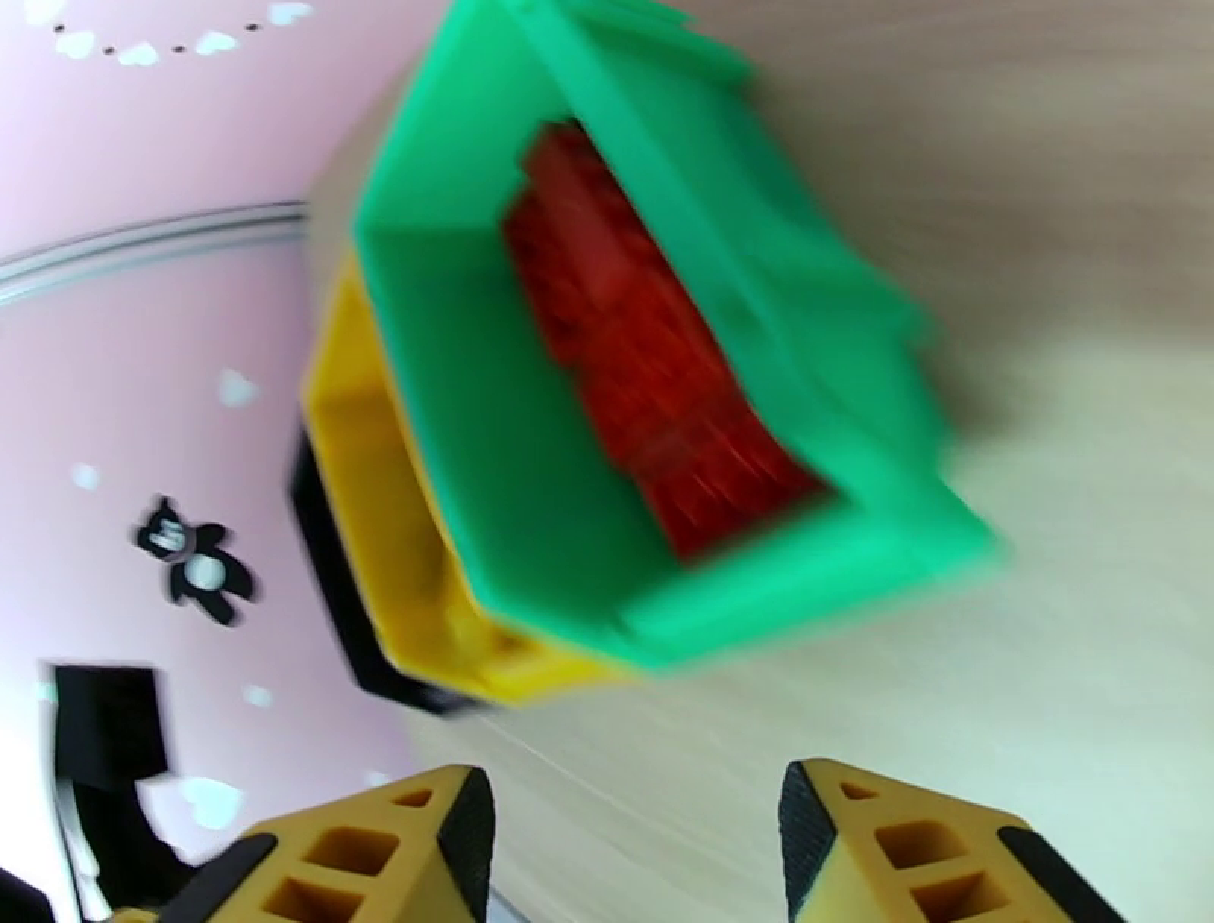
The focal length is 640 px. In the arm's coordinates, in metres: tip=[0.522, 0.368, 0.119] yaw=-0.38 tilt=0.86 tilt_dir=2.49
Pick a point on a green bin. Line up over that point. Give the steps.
Green bin: pixel (454, 380)
Going straight down, the gripper lands at: (928, 585)
Error right in the image ≈ -0.124 m
Error up in the image ≈ 0.051 m
Image right, in the arm's axes = (cos(yaw), sin(yaw)) = (cos(-0.38), sin(-0.38)) = (0.929, -0.371)
Image up, in the arm's axes = (-sin(yaw), cos(yaw)) = (0.371, 0.929)
Move = error right · image right + error up · image up = -0.124 · (0.929, -0.371) + 0.051 · (0.371, 0.929) = (-0.096, 0.093) m
New position = tip + move = (0.522, 0.368) + (-0.096, 0.093) = (0.426, 0.461) m
Distance to move = √((-0.096)² + 0.093²) = 0.134 m
Lined up before moving (within 0.02 m)? 0.134 ≥ 0.02, so no
